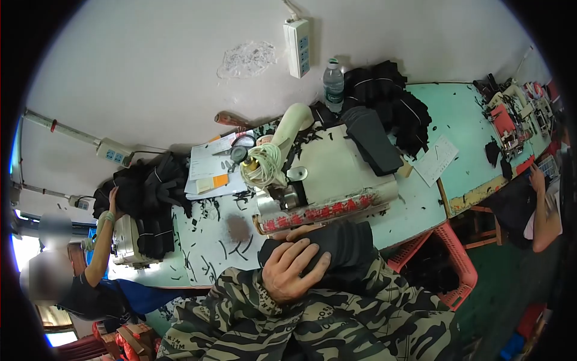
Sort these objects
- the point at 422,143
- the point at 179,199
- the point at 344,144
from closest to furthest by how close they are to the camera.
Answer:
the point at 344,144 < the point at 422,143 < the point at 179,199

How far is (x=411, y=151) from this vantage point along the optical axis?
0.524 meters

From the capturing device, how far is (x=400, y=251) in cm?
105.8

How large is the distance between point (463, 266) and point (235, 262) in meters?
1.459

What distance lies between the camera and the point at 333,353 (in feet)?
0.484

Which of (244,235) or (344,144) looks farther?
(244,235)

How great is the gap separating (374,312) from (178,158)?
2.478 feet

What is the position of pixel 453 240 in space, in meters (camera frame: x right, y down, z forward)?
(1.037, 0.293, 0.830)

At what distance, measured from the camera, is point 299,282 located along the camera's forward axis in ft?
0.833

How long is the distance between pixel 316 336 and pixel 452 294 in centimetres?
145.5

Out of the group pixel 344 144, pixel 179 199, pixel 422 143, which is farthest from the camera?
pixel 179 199

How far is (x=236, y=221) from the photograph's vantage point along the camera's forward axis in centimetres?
61.0

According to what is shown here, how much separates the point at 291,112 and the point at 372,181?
0.240 metres

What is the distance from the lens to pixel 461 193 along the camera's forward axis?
46.1 cm

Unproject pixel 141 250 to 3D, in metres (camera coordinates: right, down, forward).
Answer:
(-0.660, 0.240, 0.569)

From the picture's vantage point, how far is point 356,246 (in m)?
0.292

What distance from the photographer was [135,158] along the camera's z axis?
52.0 centimetres

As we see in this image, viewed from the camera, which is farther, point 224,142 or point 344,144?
point 224,142

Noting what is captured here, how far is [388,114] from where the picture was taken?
47.6cm

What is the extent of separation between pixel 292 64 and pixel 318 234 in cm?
40.3

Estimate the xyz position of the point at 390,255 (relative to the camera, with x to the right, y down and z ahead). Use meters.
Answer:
(0.709, 0.444, 1.166)

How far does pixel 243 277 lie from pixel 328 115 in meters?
0.549

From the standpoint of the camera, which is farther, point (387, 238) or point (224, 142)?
point (224, 142)
